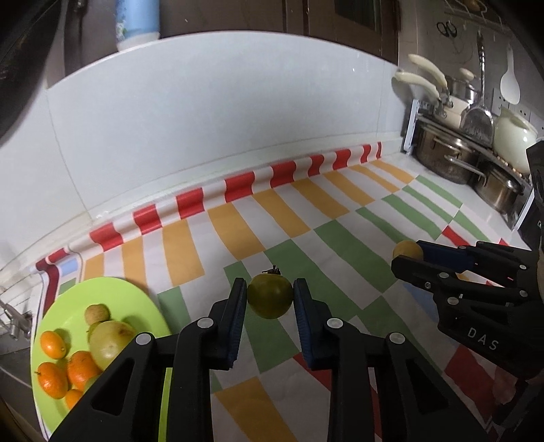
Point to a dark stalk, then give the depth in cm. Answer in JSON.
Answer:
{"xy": [275, 271], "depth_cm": 12.9}

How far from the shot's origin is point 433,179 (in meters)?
0.374

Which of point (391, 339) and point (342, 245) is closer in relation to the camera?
point (391, 339)

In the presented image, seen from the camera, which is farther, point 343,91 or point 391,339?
point 343,91

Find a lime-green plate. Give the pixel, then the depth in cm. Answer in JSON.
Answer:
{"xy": [102, 292], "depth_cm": 16.8}

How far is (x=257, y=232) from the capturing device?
0.256 meters

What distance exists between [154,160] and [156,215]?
7.4 cm

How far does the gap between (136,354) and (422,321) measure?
0.744 ft

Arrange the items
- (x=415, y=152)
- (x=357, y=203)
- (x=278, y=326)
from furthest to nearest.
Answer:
(x=415, y=152), (x=357, y=203), (x=278, y=326)

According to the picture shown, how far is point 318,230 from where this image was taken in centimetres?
25.5

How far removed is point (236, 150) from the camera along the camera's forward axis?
286 mm

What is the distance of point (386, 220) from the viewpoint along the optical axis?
0.266 meters

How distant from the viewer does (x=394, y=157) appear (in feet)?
1.451

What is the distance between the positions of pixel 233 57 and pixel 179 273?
0.896 ft

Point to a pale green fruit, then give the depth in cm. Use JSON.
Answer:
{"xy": [110, 338], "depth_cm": 10.2}

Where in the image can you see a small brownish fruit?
(96, 315)

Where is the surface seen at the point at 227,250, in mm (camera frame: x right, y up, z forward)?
(-48, -22, 234)

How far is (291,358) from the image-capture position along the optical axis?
14.5cm

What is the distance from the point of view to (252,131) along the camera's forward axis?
0.280m

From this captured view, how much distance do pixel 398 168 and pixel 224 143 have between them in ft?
1.169

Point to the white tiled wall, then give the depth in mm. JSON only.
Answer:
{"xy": [204, 119], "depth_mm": 234}

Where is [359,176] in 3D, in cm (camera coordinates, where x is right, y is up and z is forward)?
(17.0, 10.3, 35.9)
